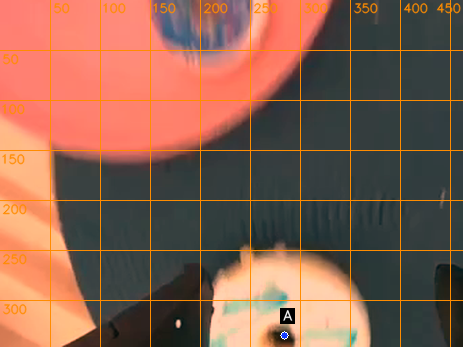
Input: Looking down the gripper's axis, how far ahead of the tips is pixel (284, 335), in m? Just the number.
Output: 0.079
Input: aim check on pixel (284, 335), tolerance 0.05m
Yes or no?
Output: No.
